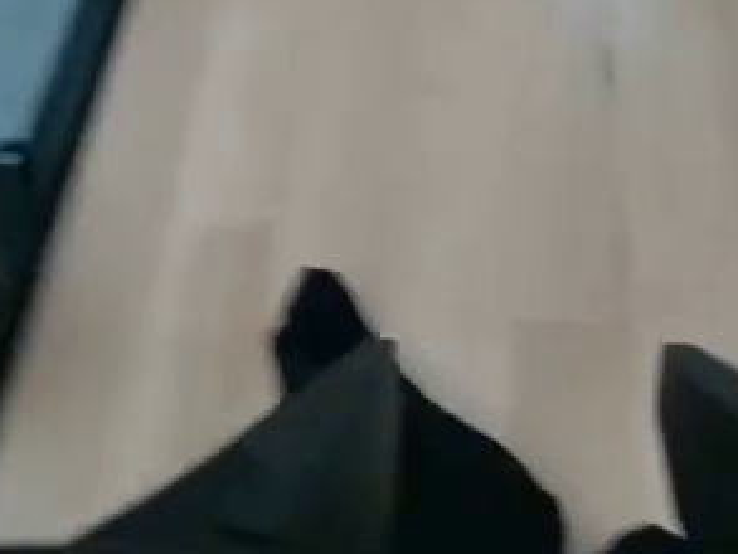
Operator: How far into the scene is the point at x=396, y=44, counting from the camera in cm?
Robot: Approx. 37.4 centimetres
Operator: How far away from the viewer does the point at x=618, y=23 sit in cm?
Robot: Approx. 36.0 centimetres
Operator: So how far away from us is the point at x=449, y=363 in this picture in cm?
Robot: Approx. 29.6 centimetres
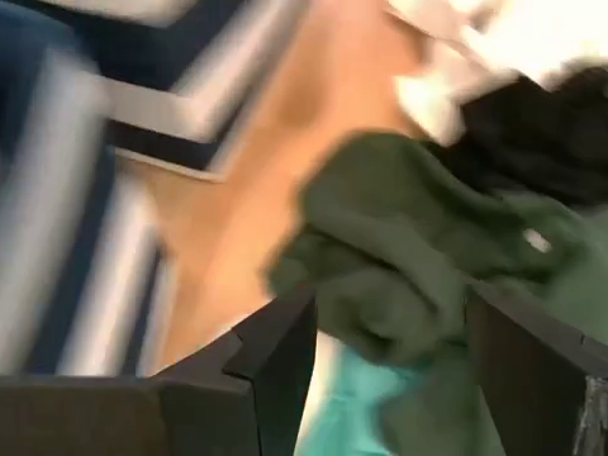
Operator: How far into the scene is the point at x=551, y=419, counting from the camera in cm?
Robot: Approx. 6.2 centimetres
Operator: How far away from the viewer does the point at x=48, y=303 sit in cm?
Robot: Approx. 17.9 centimetres
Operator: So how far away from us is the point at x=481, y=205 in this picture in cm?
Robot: Approx. 36.2 centimetres
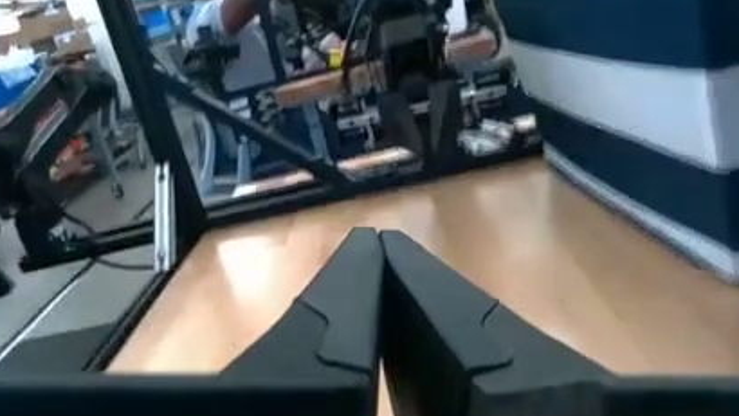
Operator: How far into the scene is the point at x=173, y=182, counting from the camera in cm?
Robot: Approx. 78.3 centimetres
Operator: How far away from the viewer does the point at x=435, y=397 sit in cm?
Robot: Approx. 7.1 centimetres
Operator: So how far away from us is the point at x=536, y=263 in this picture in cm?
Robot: Approx. 51.0 centimetres
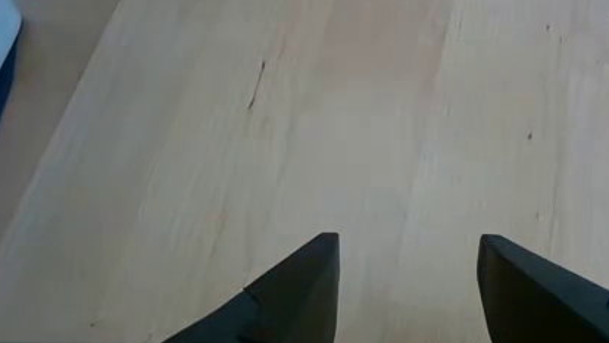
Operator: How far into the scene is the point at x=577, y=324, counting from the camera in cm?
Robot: Approx. 6.0 centimetres
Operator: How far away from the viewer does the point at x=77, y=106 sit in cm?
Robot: Approx. 20.1 centimetres
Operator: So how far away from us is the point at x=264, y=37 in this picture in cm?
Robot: Approx. 19.9 centimetres
